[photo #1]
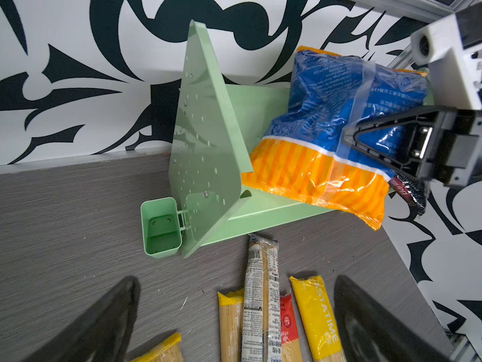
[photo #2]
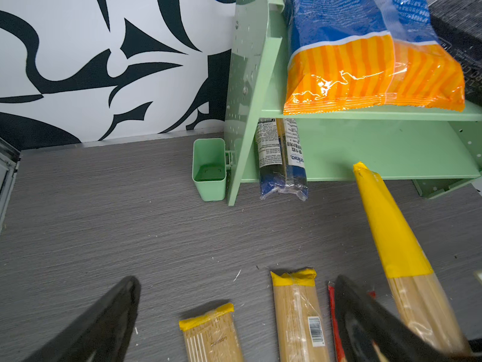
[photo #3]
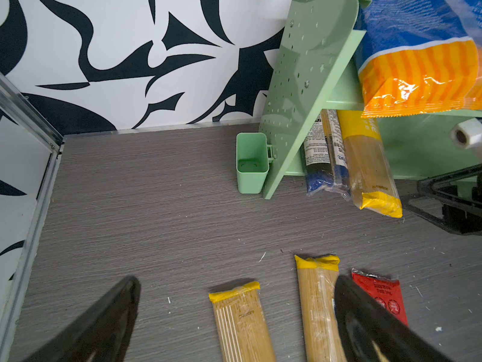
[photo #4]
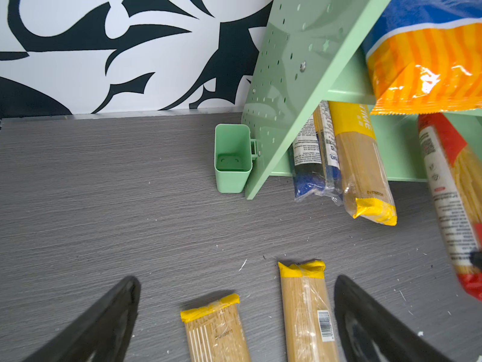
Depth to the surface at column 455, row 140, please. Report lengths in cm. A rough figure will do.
31 centimetres or so.
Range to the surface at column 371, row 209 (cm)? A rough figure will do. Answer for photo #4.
That's 28 centimetres.
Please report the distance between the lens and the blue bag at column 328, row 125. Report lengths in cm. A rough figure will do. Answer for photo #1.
It's about 22 centimetres away.
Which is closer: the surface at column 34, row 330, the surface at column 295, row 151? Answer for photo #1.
The nearer one is the surface at column 295, row 151.
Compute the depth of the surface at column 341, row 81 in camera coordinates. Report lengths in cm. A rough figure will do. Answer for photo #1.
24 centimetres from the camera.
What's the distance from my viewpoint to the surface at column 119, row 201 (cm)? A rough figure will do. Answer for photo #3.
Maybe 44 centimetres.
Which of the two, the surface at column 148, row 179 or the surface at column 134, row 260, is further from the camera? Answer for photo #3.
The surface at column 148, row 179 is farther.
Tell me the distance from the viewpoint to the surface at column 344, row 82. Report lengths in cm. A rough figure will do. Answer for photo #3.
Estimated at 24 centimetres.
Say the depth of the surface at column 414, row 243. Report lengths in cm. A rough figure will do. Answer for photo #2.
Estimated at 28 centimetres.
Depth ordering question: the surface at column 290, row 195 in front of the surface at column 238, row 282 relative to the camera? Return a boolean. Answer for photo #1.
True
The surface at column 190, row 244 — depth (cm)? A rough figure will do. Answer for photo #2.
41 centimetres.
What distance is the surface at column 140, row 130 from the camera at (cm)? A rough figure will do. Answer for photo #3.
Roughly 53 centimetres from the viewpoint.
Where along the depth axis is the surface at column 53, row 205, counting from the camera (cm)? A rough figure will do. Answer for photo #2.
The depth is 41 centimetres.
